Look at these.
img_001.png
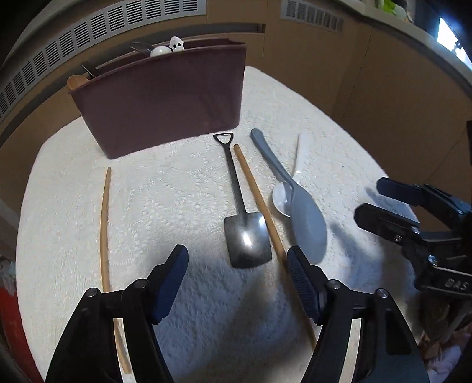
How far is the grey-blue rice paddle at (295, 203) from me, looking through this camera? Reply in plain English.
The range from the camera to the grey-blue rice paddle at (295, 203) is 0.138 metres.
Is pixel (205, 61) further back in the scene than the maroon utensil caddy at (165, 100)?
No.
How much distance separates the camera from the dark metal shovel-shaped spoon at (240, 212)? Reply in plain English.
From the viewpoint of this photo, the dark metal shovel-shaped spoon at (240, 212) is 0.148 metres away.
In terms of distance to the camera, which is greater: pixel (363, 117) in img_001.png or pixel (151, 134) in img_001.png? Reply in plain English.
Ranking pixel (363, 117) in img_001.png and pixel (151, 134) in img_001.png by depth, the farther comes out as pixel (363, 117) in img_001.png.
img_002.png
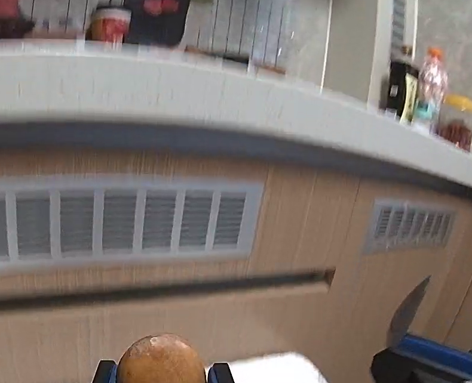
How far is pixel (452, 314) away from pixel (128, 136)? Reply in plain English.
A string stretched from pixel (452, 314) to pixel (128, 136) would measure 0.756 metres.
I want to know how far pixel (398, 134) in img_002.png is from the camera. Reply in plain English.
Pixel (398, 134) in img_002.png is at a depth of 0.431 metres.
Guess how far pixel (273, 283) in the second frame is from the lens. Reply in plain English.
The camera is separated from pixel (273, 283) in the second frame by 0.438 metres.
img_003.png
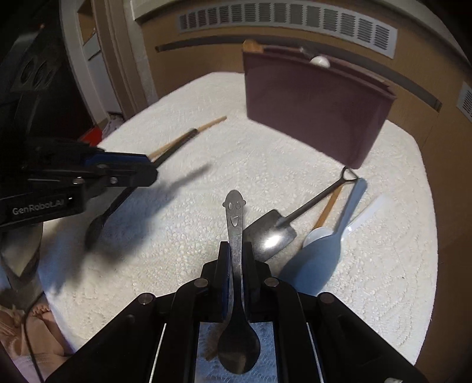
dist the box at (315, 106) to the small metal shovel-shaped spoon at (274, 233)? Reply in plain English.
The distance separating the box at (315, 106) and the small metal shovel-shaped spoon at (274, 233) is roughly 0.141 metres.
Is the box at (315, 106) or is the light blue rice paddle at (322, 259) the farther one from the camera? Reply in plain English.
Of the pair the box at (315, 106) and the light blue rice paddle at (322, 259), the one farther out is the box.
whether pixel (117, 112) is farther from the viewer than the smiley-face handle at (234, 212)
Yes.
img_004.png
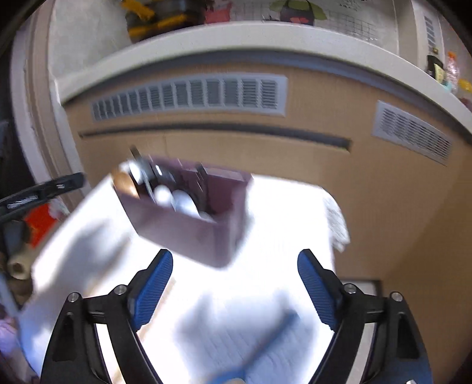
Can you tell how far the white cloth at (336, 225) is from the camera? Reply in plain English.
The photo places the white cloth at (336, 225) at a depth of 0.390 metres.
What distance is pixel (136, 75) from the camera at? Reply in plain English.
The depth of pixel (136, 75) is 0.342 metres.
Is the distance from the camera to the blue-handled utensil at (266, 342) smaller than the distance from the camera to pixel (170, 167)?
Yes.
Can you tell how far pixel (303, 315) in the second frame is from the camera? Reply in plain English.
The z-distance from the camera to pixel (303, 315) in the second frame is 0.474 metres.
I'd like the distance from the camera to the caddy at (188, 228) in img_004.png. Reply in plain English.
In camera coordinates, the caddy at (188, 228) in img_004.png has a depth of 0.194 metres.
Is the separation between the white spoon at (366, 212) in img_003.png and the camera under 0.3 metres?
Yes.
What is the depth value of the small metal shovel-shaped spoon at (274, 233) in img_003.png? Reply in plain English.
The z-distance from the camera to the small metal shovel-shaped spoon at (274, 233) in img_003.png is 0.143 metres.
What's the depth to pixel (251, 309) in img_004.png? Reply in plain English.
The distance from the camera to pixel (251, 309) in img_004.png is 0.193 metres.
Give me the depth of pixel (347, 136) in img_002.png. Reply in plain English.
The camera is separated from pixel (347, 136) in img_002.png by 0.387 metres.
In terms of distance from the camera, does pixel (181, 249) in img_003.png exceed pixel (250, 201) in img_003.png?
No.
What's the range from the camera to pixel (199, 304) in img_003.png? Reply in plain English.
Pixel (199, 304) in img_003.png has a depth from the camera of 0.071 metres.
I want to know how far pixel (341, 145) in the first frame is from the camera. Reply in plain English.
From where the picture was taken, pixel (341, 145) in the first frame is about 0.204 metres away.
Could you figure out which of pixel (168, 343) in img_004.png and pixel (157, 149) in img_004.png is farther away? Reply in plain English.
Of pixel (168, 343) in img_004.png and pixel (157, 149) in img_004.png, the more remote from the camera is pixel (157, 149) in img_004.png.
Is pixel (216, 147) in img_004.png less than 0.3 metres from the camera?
No.
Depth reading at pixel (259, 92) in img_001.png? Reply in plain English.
The camera is separated from pixel (259, 92) in img_001.png by 0.271 metres.
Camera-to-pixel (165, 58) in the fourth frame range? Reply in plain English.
The estimated depth of pixel (165, 58) in the fourth frame from the camera is 0.292 metres.
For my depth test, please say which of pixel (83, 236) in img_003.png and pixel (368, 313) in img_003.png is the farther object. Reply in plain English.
Checking pixel (83, 236) in img_003.png against pixel (368, 313) in img_003.png, the farther from the camera turns out to be pixel (83, 236) in img_003.png.
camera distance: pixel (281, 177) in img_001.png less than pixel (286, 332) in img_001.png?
No.
